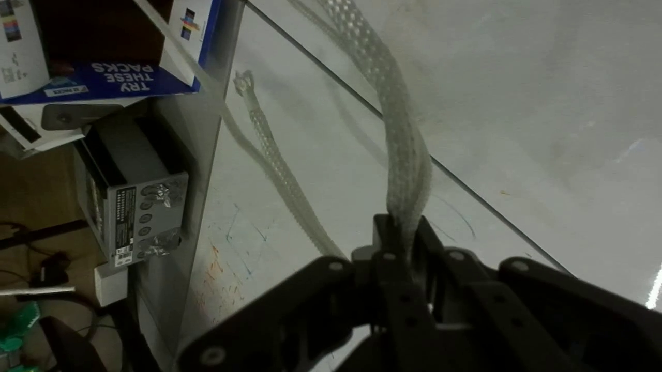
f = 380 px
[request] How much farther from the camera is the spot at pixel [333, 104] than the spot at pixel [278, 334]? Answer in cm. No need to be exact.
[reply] 36 cm
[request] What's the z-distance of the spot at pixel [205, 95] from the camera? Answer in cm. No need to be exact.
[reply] 67 cm
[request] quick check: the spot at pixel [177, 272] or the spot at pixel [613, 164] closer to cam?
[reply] The spot at pixel [613, 164]
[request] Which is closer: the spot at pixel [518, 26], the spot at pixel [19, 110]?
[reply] The spot at pixel [518, 26]
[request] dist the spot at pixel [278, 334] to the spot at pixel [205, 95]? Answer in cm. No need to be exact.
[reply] 64 cm
